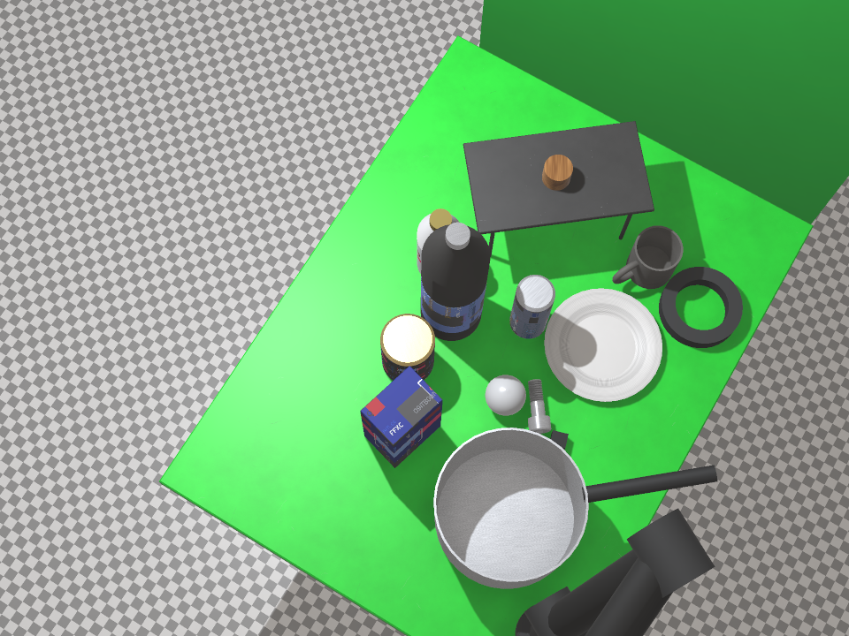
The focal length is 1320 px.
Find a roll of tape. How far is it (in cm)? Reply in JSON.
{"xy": [708, 281], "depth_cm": 189.1}
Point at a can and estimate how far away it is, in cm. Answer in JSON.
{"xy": [408, 345], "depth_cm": 176.8}
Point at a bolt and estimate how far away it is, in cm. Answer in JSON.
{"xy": [538, 409], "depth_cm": 183.0}
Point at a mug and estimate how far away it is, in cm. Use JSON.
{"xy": [652, 258], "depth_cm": 192.1}
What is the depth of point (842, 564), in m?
2.505
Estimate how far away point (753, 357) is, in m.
2.627
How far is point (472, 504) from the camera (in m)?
1.810
